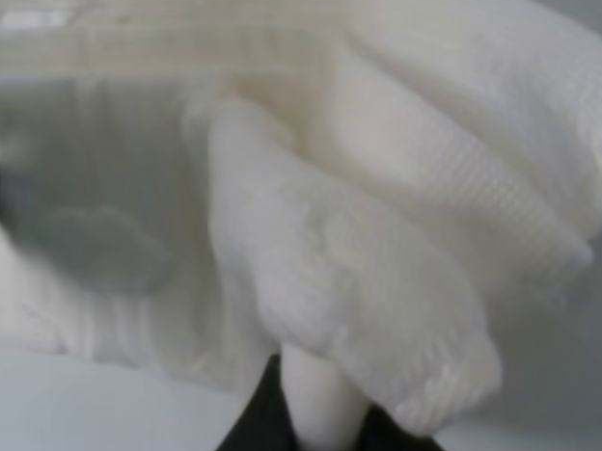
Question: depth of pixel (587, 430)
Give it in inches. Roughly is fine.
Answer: approximately 7 inches

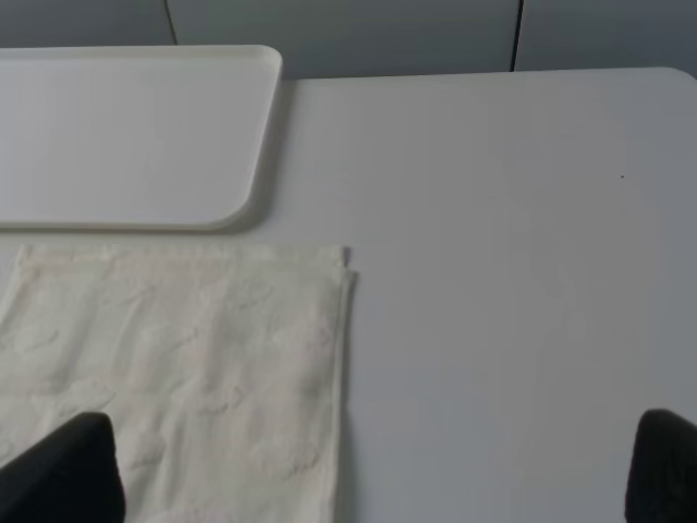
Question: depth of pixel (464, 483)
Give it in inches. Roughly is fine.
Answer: approximately 15 inches

